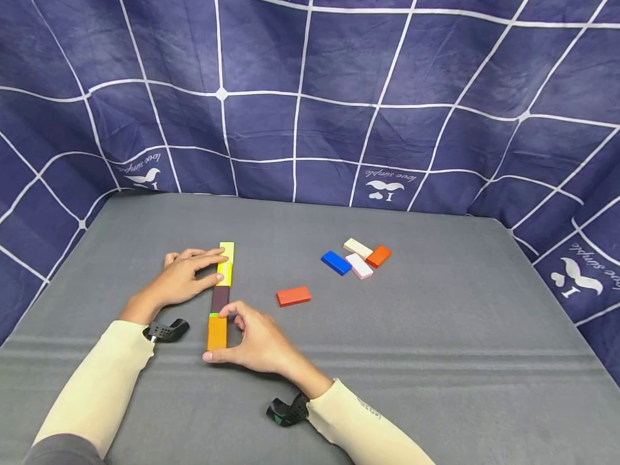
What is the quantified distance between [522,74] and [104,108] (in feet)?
2.340

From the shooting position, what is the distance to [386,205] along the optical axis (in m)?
0.814

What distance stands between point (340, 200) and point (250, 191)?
0.237 metres

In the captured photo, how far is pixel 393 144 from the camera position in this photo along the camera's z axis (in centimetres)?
65.0

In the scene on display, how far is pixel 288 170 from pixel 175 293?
0.400m

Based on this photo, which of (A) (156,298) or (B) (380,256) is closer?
(A) (156,298)

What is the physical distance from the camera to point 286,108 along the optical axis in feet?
1.970

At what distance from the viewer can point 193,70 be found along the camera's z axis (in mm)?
486

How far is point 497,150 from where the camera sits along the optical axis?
651mm

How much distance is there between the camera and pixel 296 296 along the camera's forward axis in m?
0.556

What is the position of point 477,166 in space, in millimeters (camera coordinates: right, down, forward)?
(362, -159, 692)

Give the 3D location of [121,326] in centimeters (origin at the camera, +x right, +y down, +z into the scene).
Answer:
(-28.1, 15.6, 41.6)

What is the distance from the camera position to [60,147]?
1.653 feet

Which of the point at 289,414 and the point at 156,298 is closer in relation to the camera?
the point at 289,414

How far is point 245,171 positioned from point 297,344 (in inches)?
17.21

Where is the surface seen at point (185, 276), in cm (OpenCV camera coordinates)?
(-22.1, 8.6, 50.6)

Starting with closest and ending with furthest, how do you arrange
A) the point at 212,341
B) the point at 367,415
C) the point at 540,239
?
the point at 367,415, the point at 212,341, the point at 540,239

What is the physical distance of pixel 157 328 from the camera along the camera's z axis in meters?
0.445

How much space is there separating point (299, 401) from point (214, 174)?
0.578 m

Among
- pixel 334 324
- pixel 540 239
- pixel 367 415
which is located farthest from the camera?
pixel 540 239

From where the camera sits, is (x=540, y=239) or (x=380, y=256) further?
(x=540, y=239)

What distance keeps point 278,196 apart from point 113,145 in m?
0.381

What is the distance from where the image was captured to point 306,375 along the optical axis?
15.34 inches
